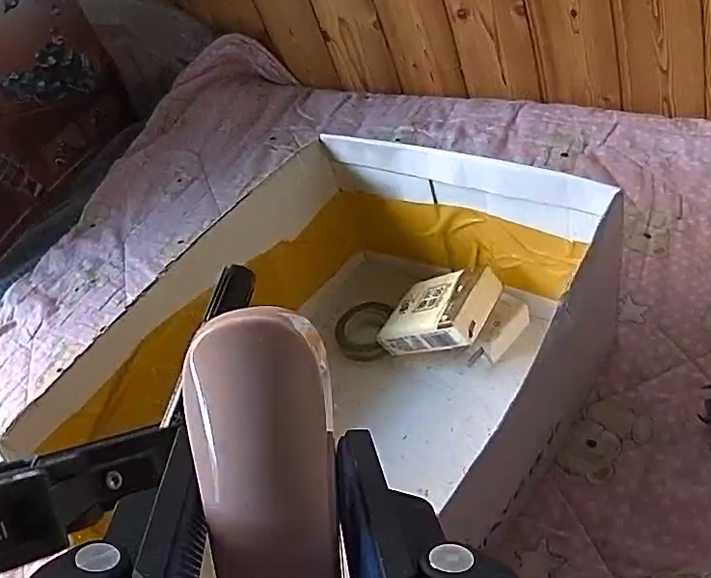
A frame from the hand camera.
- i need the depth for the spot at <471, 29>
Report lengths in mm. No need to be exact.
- ~586mm
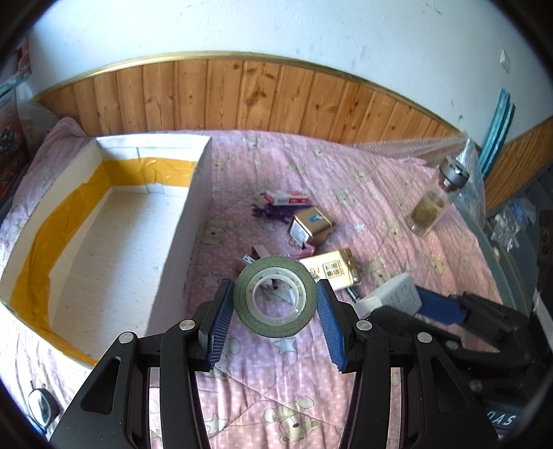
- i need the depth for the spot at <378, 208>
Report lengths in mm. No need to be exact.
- ~433mm
